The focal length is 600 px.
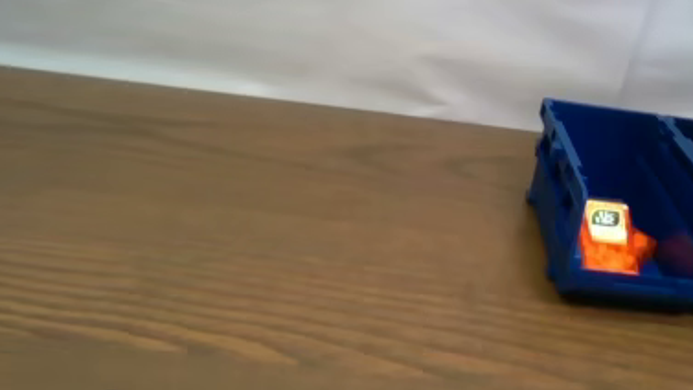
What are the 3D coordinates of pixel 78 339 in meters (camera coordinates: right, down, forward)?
(-0.143, 0.078, 0.335)

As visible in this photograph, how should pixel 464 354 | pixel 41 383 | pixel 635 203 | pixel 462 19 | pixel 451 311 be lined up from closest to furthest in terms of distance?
1. pixel 41 383
2. pixel 464 354
3. pixel 451 311
4. pixel 635 203
5. pixel 462 19

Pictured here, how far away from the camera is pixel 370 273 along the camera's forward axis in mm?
398

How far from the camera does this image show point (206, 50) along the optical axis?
604mm

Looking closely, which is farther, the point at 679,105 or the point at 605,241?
the point at 679,105

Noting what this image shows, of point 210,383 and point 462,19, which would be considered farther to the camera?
point 462,19

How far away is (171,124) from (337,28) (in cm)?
17.7

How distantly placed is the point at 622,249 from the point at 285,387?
0.741ft

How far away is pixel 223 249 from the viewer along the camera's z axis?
1.347 feet

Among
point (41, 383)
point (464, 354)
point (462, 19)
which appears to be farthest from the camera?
point (462, 19)

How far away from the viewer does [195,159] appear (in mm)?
511

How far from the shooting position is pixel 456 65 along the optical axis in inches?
22.34

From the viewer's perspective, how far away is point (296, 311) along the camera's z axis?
362 millimetres

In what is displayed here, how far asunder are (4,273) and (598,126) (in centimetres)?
42.5

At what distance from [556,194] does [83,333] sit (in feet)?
1.02

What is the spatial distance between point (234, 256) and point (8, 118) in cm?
28.3

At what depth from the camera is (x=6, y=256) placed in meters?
0.39

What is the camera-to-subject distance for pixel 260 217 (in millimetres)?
444

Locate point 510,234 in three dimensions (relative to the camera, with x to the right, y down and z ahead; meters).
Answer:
(0.127, 0.031, 0.449)

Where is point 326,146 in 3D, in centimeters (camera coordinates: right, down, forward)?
(-1.7, -4.4, 55.0)

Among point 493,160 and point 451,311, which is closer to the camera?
point 451,311

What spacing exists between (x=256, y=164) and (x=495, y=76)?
0.792 feet

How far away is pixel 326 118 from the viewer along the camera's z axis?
0.60 metres
